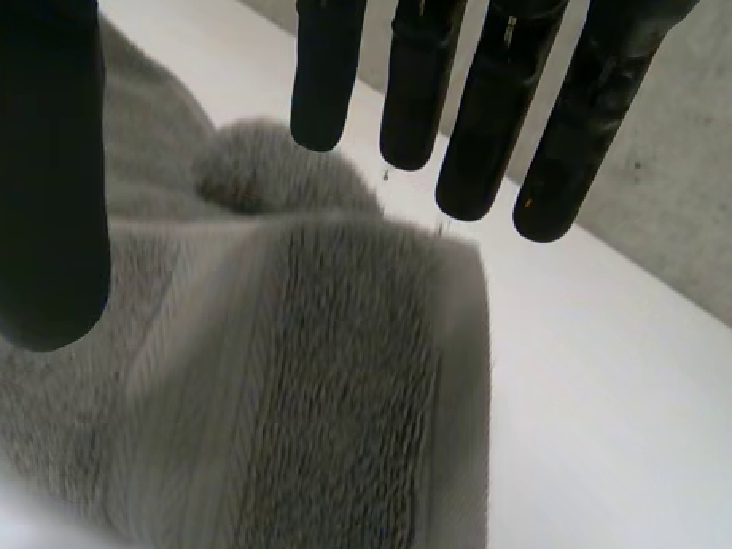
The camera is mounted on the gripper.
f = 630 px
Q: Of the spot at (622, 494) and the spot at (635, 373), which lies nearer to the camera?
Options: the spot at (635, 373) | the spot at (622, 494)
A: the spot at (622, 494)
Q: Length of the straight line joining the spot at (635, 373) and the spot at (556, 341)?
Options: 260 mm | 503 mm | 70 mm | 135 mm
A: 70 mm
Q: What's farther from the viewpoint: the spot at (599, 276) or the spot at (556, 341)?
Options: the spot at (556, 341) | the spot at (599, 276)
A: the spot at (599, 276)
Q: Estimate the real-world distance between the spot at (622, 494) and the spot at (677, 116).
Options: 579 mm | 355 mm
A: 355 mm
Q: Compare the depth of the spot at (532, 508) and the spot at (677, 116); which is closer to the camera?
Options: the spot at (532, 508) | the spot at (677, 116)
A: the spot at (532, 508)
